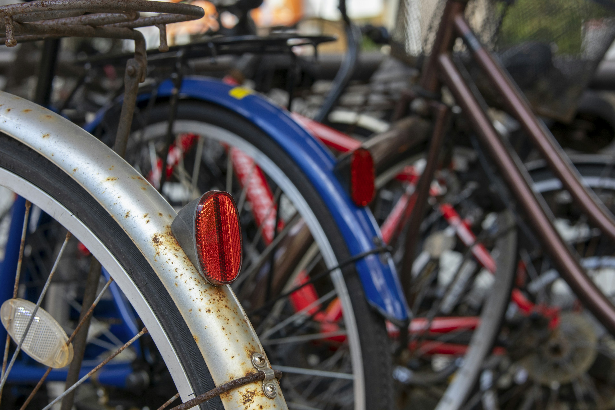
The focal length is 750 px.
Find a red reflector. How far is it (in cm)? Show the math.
Pixel: (219, 238)
Endpoints: (214, 191), (223, 283)
Span in the image = sqrt((223 - 214)^2 + (283 - 191)^2) = 92 px
Physical span: about 8.8 cm
Distance from the camera = focal length * physical span / span in the image = 750 * 8.8 / 92 = 71.7 cm
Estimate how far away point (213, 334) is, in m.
0.699
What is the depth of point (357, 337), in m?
0.971
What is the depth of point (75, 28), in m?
0.764
